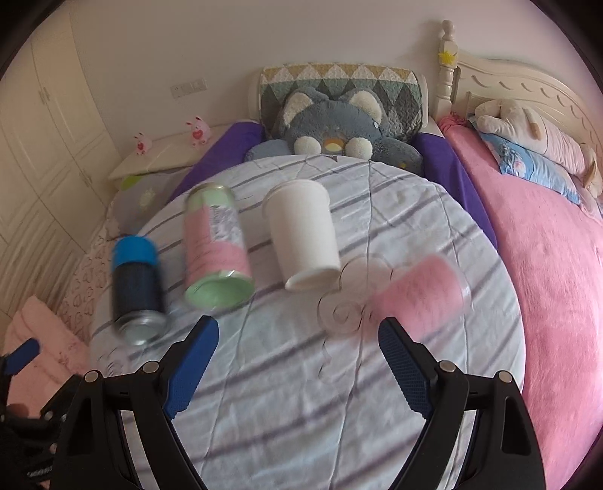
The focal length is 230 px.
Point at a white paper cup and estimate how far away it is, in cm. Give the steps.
Location: (296, 210)
Opposite edges: (291, 180), (311, 288)
Size in the image = sqrt((311 - 291)**2 + (288 - 180)**2) = 110 px
Real size ~ 10.9 cm
Depth = focal length * real size / size in the image = 230 * 10.9 / 110 = 22.8 cm
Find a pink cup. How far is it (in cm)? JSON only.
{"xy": [432, 295], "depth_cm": 15.2}
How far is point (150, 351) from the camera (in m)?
0.203
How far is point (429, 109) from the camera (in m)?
0.794
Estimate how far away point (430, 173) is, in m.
0.577
